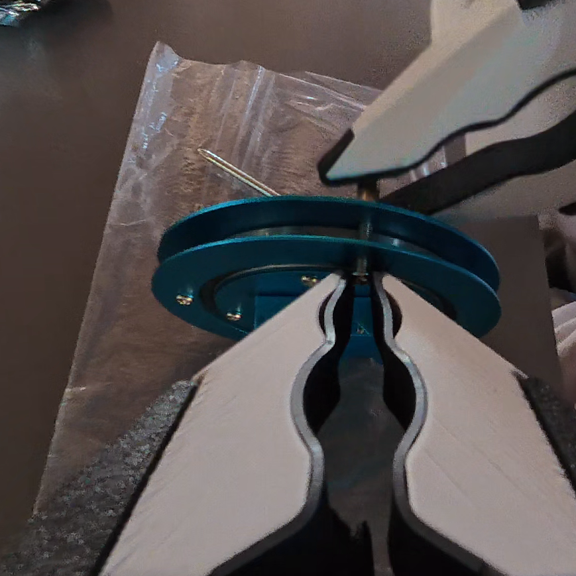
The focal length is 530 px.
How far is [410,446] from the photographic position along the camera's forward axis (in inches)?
3.08

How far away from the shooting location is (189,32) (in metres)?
0.34

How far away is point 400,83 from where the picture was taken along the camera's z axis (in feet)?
0.46

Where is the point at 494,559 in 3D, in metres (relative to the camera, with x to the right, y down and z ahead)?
(0.026, 0.034, 0.060)

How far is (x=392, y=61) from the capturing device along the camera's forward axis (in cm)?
35.3

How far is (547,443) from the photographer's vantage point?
0.247 feet

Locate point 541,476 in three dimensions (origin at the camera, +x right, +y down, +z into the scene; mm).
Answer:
(37, 27, 70)

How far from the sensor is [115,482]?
78mm

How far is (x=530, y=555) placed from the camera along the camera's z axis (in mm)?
60

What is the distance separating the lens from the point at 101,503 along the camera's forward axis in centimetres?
7.5

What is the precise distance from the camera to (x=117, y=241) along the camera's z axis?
26.6 cm

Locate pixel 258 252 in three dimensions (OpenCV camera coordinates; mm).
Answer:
(-6, -9, 149)
